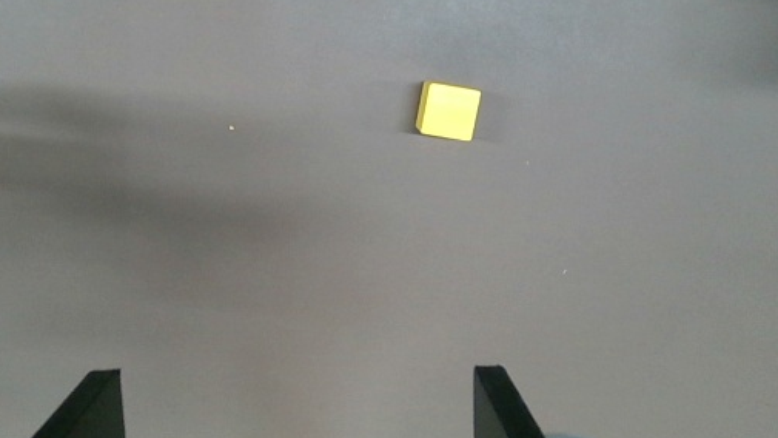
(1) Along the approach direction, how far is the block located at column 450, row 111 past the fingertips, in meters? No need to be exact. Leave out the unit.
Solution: 0.42
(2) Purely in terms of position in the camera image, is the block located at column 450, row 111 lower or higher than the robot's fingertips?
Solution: higher
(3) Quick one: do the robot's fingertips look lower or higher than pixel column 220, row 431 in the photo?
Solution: higher
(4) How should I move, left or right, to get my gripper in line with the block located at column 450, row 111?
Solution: right
